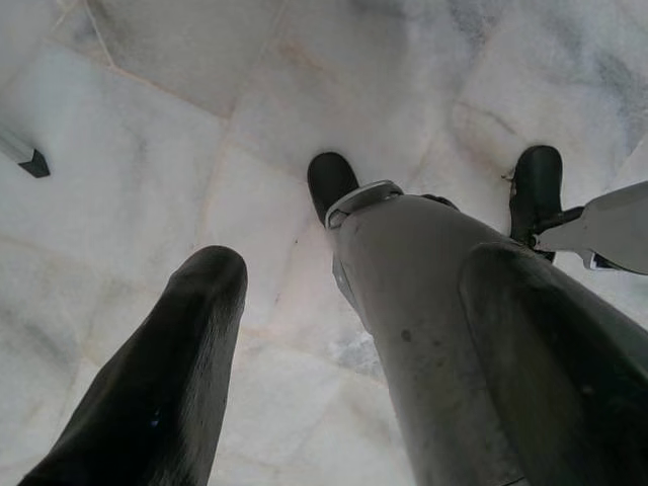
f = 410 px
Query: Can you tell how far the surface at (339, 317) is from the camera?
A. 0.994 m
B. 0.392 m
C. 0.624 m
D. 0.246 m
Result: C
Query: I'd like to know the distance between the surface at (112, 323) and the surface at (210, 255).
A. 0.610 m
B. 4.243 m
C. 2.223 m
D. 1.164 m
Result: A
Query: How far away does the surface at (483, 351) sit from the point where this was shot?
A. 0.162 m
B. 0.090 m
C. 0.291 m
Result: B
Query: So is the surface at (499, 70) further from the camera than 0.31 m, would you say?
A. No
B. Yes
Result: B
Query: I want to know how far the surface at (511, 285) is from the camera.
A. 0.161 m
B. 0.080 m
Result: B
